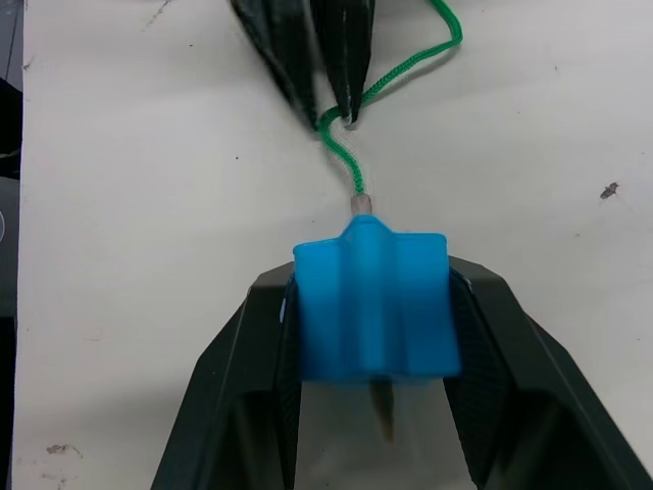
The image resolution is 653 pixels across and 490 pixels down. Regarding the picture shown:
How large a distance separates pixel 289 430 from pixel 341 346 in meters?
0.017

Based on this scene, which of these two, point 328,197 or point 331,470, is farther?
point 328,197

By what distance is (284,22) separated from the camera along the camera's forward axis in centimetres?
10.5

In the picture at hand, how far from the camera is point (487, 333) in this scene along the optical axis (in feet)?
0.212

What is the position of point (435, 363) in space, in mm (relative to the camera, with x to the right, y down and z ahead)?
(20, 22, 73)

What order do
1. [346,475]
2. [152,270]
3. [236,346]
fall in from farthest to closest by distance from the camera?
[152,270] → [346,475] → [236,346]

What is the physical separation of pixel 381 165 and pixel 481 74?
51mm

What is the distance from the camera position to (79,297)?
0.333 feet

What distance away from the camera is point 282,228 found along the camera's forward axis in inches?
4.30

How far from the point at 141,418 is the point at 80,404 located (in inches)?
0.59

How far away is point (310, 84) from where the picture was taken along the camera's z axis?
0.115 metres

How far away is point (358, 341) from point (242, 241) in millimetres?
50

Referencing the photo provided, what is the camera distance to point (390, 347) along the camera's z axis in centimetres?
7.1

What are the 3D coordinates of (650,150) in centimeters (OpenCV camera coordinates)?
(10.2, -2.8, 12.4)

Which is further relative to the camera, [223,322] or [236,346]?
[223,322]

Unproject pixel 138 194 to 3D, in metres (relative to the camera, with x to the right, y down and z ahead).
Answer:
(-0.053, -0.013, 0.112)

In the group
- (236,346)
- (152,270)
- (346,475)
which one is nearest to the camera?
(236,346)

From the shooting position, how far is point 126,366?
0.096 m

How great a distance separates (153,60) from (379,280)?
0.108 meters

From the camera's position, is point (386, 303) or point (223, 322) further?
point (223, 322)

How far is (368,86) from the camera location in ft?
0.417

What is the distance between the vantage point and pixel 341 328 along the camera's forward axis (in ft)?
0.250

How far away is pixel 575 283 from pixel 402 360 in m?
0.064
